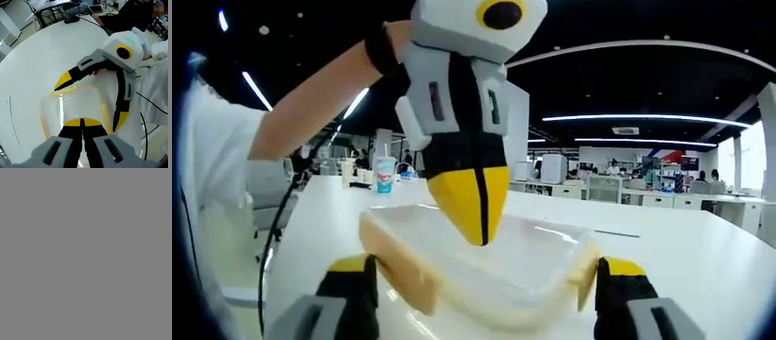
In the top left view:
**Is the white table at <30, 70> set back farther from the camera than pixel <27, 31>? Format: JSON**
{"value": false}

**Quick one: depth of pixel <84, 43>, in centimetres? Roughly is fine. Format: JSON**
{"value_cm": 26}

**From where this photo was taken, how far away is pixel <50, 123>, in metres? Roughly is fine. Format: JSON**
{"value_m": 0.20}

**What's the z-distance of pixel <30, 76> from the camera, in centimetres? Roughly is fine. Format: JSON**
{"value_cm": 25}

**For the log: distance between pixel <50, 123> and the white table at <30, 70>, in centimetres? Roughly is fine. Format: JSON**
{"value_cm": 24}

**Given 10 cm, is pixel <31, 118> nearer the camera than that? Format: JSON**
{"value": false}

